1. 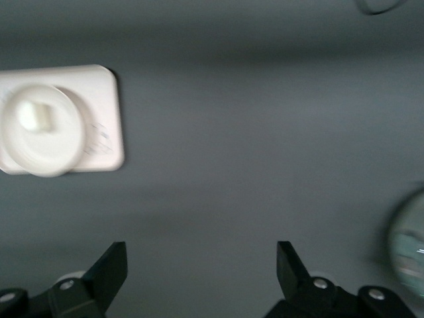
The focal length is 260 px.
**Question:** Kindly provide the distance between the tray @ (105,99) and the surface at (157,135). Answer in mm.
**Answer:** 134

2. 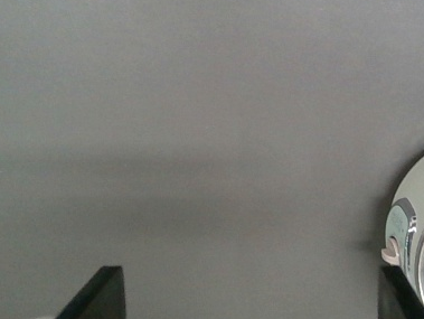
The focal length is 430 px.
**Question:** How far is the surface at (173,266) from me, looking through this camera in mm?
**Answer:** 637

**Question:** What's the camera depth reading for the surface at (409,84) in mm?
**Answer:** 519

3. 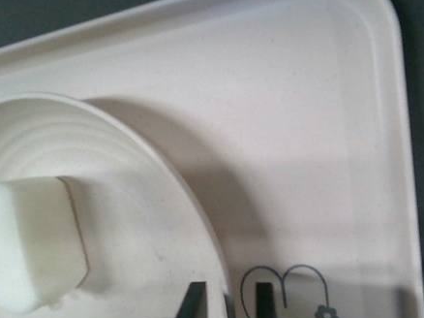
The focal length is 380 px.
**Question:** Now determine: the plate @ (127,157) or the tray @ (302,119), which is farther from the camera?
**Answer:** plate

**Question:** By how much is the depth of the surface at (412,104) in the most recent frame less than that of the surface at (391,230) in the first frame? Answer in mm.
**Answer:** 399

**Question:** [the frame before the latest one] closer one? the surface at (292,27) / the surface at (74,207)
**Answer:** surface at (292,27)

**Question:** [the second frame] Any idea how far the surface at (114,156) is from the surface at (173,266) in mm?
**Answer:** 177

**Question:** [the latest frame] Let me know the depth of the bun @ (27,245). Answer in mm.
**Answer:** 170

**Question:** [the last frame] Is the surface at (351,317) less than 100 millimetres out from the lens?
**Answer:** no

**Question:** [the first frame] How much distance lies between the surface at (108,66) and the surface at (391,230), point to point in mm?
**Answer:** 687

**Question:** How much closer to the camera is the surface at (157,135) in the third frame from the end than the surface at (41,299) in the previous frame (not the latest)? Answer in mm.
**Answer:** 135

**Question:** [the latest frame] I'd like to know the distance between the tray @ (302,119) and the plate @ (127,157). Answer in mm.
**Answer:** 84

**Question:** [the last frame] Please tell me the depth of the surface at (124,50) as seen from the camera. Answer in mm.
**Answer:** 181

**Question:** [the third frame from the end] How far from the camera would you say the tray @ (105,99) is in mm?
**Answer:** 542

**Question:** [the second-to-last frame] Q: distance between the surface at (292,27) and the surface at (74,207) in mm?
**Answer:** 385

